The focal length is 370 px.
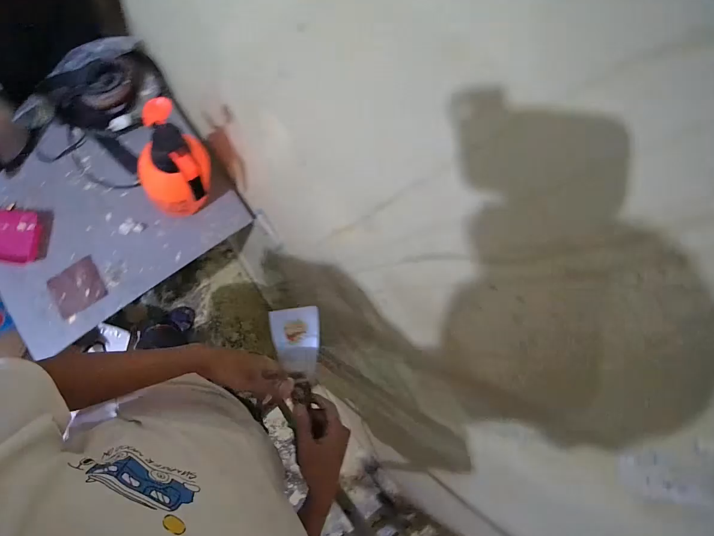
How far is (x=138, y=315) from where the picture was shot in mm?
1129

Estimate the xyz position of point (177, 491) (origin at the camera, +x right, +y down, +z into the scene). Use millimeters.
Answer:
(-104, 146, 184)

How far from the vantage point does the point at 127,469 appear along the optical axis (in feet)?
0.563

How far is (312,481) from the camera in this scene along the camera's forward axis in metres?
0.416

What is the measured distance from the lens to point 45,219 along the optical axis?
0.579 metres

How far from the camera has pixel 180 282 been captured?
1.275 meters

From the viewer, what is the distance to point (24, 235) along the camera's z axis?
55.4 centimetres

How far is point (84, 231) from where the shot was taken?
2.082ft

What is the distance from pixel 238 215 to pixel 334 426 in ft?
1.723

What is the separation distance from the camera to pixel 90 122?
641 mm

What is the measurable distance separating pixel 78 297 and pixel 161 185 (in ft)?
1.061

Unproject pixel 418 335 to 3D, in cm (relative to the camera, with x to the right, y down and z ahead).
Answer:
(8.7, 9.1, 49.5)

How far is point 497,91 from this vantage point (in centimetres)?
20.6

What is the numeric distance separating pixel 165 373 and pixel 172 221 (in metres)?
0.450

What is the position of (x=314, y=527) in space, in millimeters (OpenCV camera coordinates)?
(-32, 345, 404)

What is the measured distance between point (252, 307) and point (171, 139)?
0.968 metres
